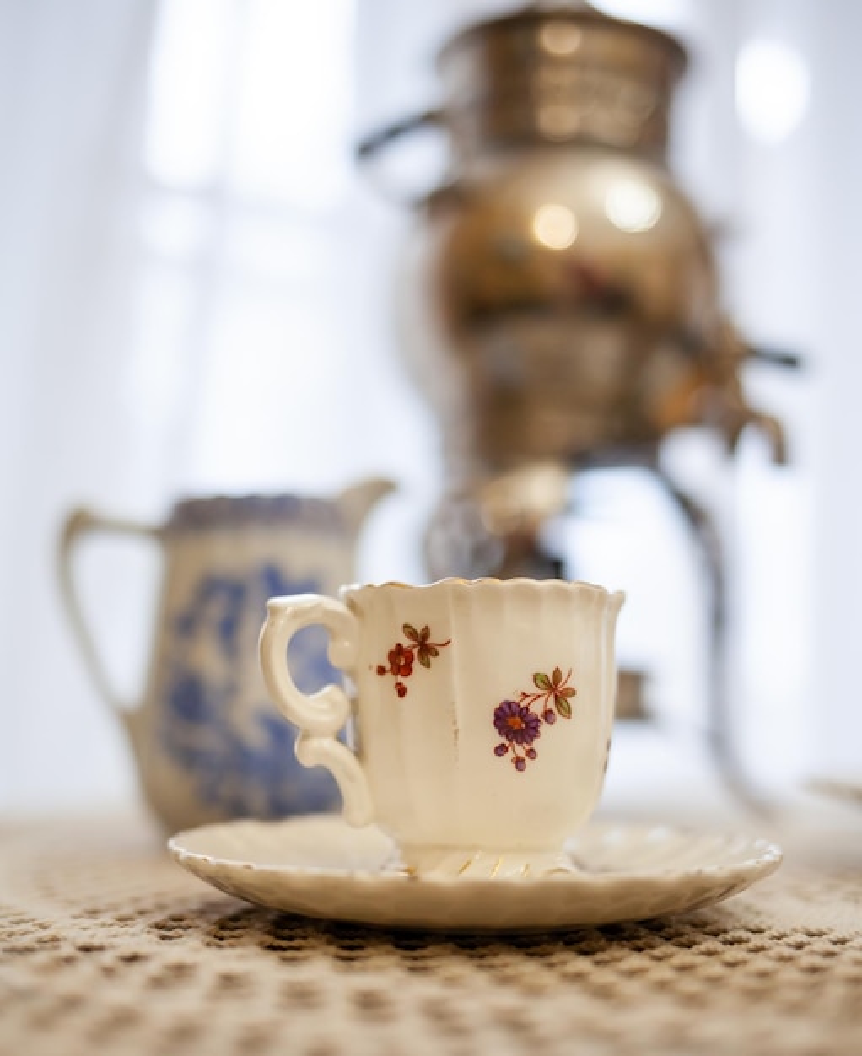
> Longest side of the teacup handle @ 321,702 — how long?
The real-world length of the teacup handle @ 321,702 comes to approximately 5.7cm.
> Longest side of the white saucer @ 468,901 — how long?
The real-world length of the white saucer @ 468,901 comes to approximately 12.9cm.
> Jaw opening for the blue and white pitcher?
The real width of the blue and white pitcher is roughly 10.2cm.
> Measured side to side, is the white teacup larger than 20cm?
no
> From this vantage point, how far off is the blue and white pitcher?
The distance from the camera to the blue and white pitcher is 58.1cm.
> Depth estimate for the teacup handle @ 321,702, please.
Relative to the camera, the teacup handle @ 321,702 sits at a depth of 46.7cm.
